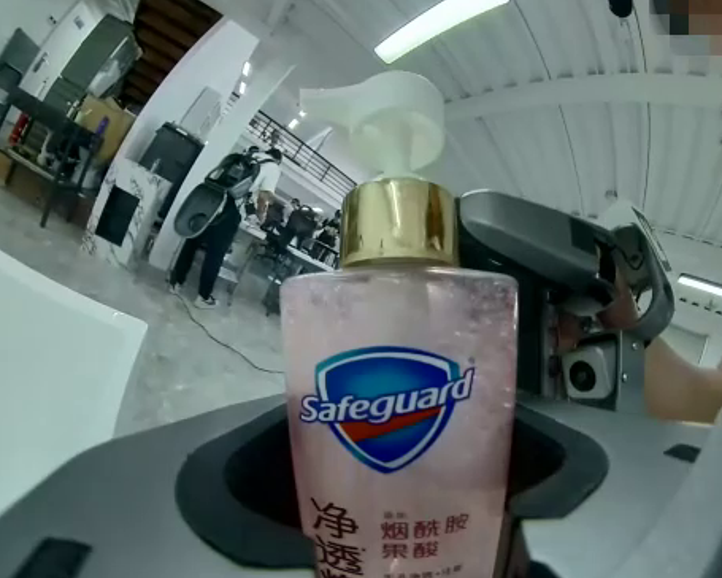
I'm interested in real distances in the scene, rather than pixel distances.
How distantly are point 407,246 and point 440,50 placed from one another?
97.44 inches

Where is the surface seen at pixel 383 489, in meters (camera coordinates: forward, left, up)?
(0.074, -0.006, -0.073)

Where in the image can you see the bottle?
[400, 454]

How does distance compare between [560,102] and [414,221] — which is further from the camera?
[560,102]

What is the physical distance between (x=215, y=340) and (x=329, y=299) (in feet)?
6.258

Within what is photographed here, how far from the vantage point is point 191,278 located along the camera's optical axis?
2.021 metres

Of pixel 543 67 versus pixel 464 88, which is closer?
pixel 543 67

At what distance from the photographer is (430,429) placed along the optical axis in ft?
0.231

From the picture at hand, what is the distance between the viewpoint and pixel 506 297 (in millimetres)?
68

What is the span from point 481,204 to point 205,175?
274.8cm

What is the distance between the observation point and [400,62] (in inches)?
67.55

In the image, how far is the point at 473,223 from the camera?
0.271ft

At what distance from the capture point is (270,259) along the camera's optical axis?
4.044 m

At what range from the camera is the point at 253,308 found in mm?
2607

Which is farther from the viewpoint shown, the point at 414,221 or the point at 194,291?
the point at 194,291

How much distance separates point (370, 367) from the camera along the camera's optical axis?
7.2 cm

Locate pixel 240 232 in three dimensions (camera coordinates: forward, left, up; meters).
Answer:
(2.239, 1.196, 0.532)

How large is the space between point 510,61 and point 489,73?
0.779 ft
